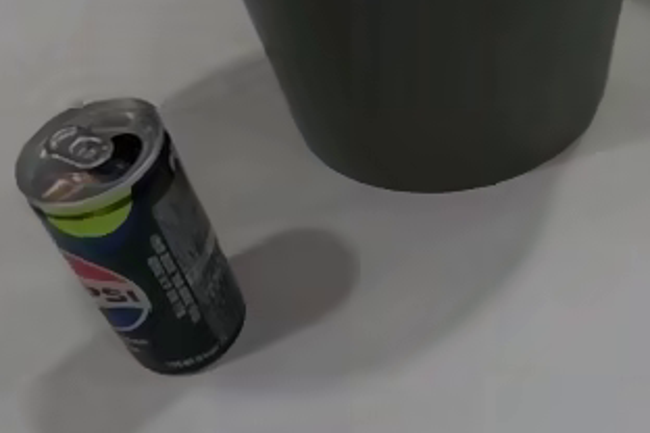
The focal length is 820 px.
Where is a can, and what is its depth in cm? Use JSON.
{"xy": [117, 196], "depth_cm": 26.1}
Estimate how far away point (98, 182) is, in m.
0.264
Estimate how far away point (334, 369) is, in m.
0.324
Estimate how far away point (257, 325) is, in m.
0.346
